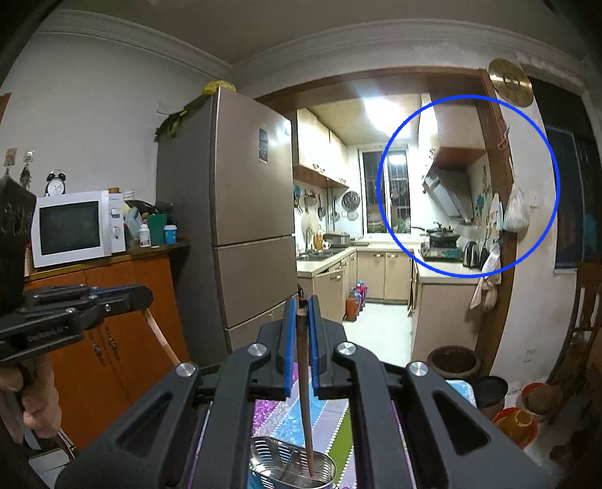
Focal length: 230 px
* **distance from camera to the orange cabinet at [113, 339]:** 62.8 cm
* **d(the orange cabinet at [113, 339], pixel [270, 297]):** 78.4 cm
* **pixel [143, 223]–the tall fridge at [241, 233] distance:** 42.8 cm
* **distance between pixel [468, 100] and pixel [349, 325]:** 247.9 cm
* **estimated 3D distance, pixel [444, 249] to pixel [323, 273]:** 113.0 cm
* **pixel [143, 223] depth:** 77.8 cm
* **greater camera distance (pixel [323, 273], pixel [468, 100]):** pixel [323, 273]
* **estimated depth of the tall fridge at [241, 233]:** 96.1 cm
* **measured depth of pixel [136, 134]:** 96.1 cm
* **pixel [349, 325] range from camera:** 248.8 cm
